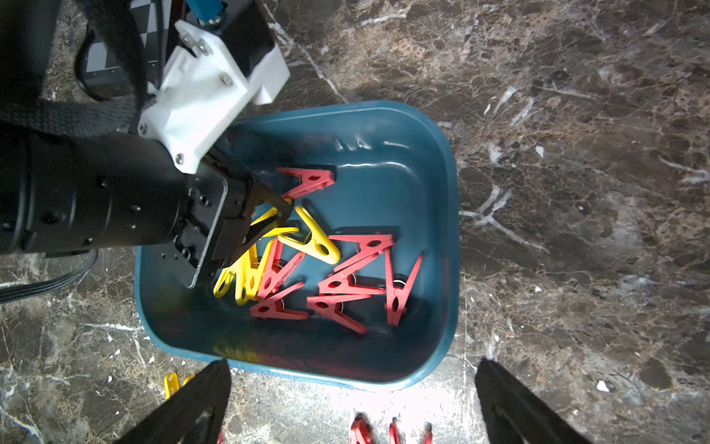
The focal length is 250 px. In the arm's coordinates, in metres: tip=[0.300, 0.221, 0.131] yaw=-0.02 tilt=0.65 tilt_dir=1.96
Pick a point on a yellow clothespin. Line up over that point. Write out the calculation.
Yellow clothespin: at (286, 230)
Where the gripper would land: (392, 314)
Offset right in the image ≈ -0.095 m
Offset up in the image ≈ 0.064 m
Image right, in the arm's axes = (cos(yaw), sin(yaw)) = (cos(-0.02), sin(-0.02)) = (1.000, -0.020)
Image up, in the arm's axes = (-sin(yaw), cos(yaw)) = (0.020, 1.000)
Move = offset right × image right + offset up × image up = -0.095 × (1.000, -0.020) + 0.064 × (0.020, 1.000) = (-0.094, 0.066) m
Target = tip + move = (0.300, 0.221) + (-0.094, 0.066) = (0.206, 0.287) m
Length of the move = √((-0.094)² + 0.066²) = 0.115 m
Lined up already (within 0.02 m)? 0.115 ≥ 0.02, so no
